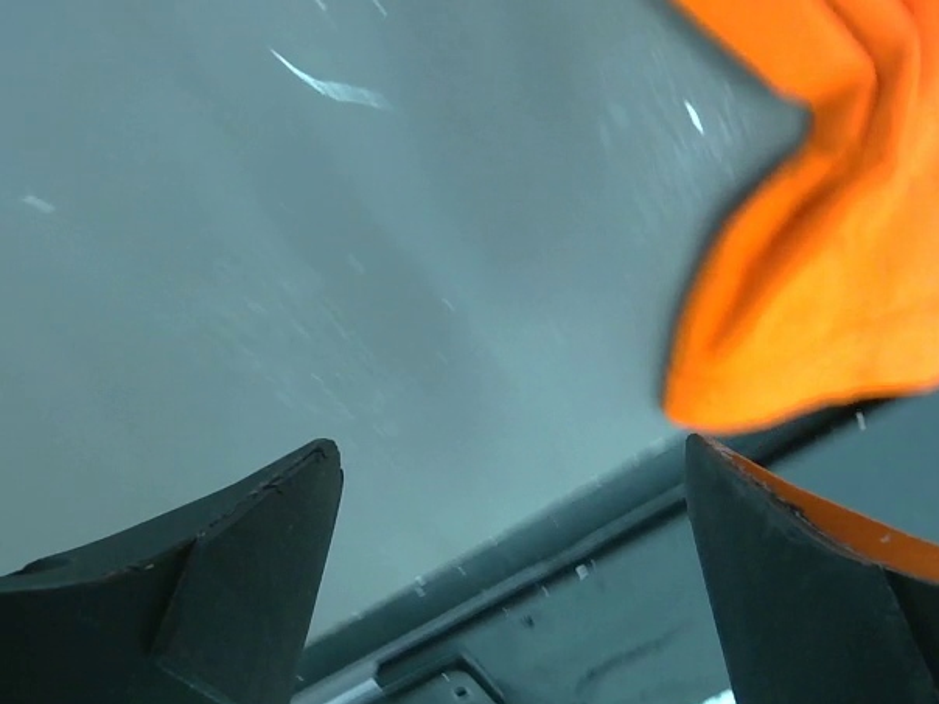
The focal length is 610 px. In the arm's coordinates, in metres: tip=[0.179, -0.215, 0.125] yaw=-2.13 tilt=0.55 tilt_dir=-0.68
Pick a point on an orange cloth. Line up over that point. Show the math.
Orange cloth: at (844, 286)
Spot straight below the gripper: (493, 335)
Offset right in the picture ≈ 0.139 m
Offset up in the picture ≈ 0.021 m
Picture right, in the arm's axes = (cos(yaw), sin(yaw)) = (cos(-2.13), sin(-2.13)) = (-0.531, -0.848)
Picture up, in the arm's axes = (-sin(yaw), cos(yaw)) = (0.848, -0.531)
Move = offset right · picture right + offset up · picture up = 0.139 · (-0.531, -0.848) + 0.021 · (0.848, -0.531) = (-0.056, -0.129) m
Target = tip + move = (0.179, -0.215) + (-0.056, -0.129) = (0.123, -0.344) m
Length of the move = √((-0.056)² + (-0.129)²) = 0.141 m
Lined up to begin with (within 0.02 m)? 0.141 ≥ 0.02, so no
